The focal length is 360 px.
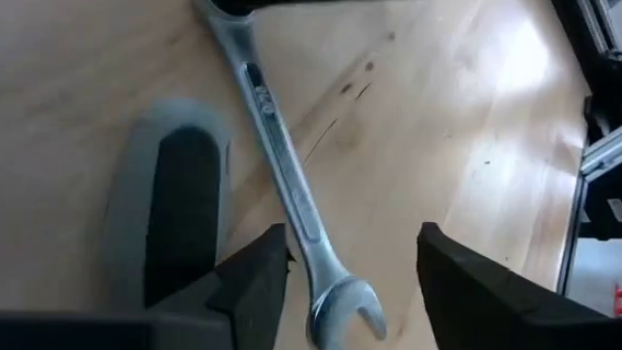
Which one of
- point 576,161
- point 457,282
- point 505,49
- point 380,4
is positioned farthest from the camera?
point 576,161

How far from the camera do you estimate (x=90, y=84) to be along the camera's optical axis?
0.10 m

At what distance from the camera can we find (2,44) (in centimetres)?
9.0

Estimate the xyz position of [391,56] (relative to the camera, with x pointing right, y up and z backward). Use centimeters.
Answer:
(4.1, 5.9, -17.7)

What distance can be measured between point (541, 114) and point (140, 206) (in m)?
0.31

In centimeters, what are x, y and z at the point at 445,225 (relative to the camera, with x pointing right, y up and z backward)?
(7.2, -2.7, -18.6)

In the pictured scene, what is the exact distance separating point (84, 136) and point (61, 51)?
23mm

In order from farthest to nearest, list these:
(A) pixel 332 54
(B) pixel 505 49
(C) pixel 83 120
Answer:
(B) pixel 505 49
(A) pixel 332 54
(C) pixel 83 120

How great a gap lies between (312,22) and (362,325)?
12.8cm

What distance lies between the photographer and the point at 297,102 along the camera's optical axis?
140mm

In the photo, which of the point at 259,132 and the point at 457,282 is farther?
the point at 259,132

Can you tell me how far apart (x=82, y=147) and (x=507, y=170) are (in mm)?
239

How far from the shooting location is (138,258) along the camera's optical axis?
7.9cm

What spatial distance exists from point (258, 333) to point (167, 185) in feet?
0.13

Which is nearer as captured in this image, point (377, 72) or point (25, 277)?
point (25, 277)

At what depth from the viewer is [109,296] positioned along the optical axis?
9.5cm

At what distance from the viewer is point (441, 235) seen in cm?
9.7

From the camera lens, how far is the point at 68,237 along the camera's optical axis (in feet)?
0.30

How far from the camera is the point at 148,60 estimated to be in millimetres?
109

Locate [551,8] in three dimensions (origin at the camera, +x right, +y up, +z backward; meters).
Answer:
(0.228, 0.158, -0.327)

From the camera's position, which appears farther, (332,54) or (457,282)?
(332,54)

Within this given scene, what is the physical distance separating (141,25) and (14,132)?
0.151 ft

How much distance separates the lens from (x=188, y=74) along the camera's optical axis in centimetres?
11.6
